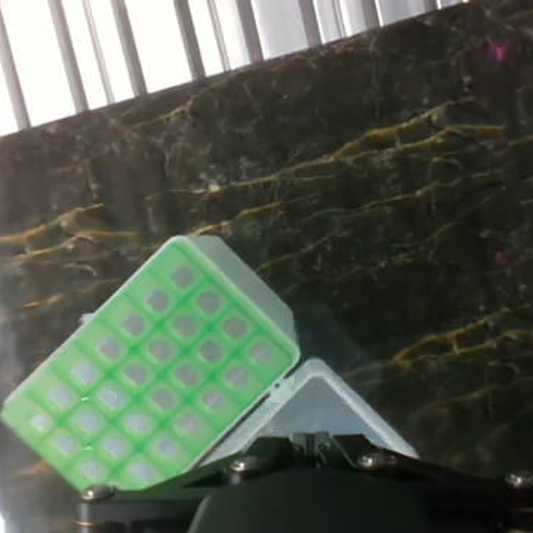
the grid at [142, 390] end-to-end length - 13 cm
the grid at [142, 390] camera depth - 32 cm
the grid at [142, 390] grip opening - 8 cm
